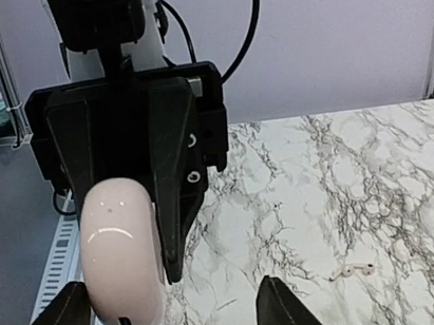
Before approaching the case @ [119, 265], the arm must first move 1 cm left and 2 cm up.
